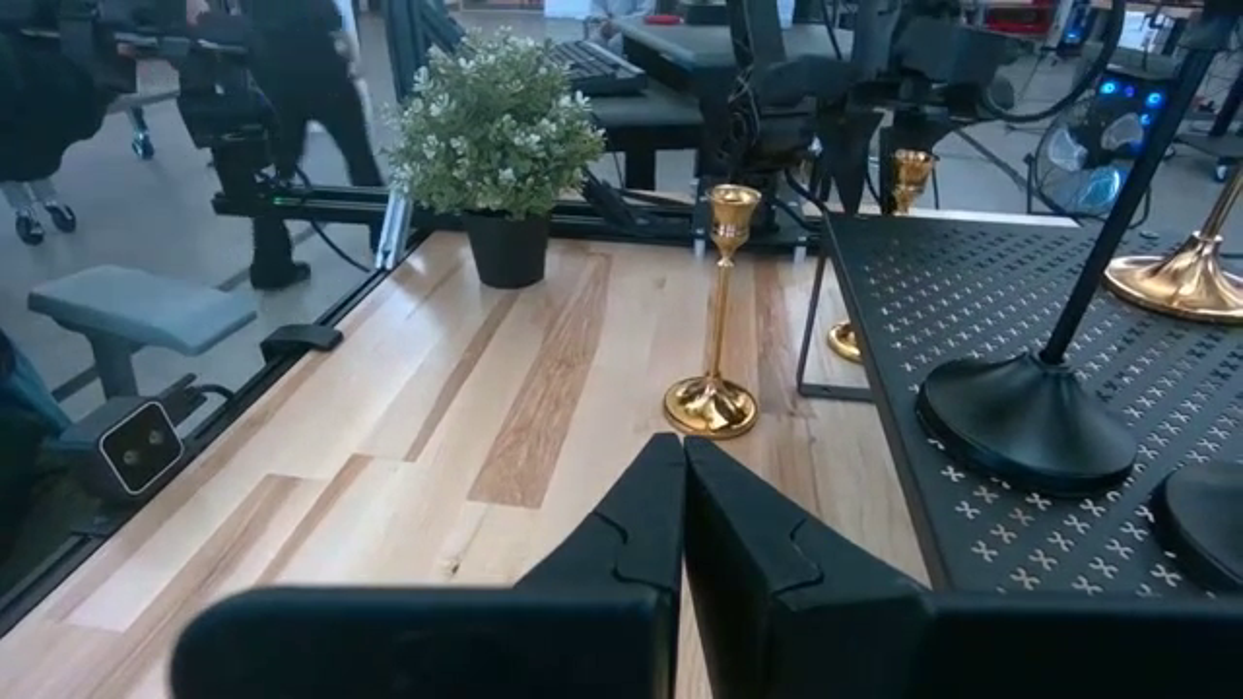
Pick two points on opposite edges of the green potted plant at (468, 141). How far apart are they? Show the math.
Real size ≈ 14.9 cm
Edges: (402, 110), (571, 189)
Apparent size = √((571 − 402)² + (189 − 110)²) = 187 px
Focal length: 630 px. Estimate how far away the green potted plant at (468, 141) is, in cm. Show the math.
Distance = focal length × real size / apparent size = 630 × 14.9 / 187 = 50.2 cm
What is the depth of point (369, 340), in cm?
53.6
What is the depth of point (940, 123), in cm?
45.7
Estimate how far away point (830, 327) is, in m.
0.56
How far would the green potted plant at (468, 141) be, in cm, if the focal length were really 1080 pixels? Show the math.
Distance = focal length × real size / apparent size = 1080 × 14.9 / 187 = 86.1 cm
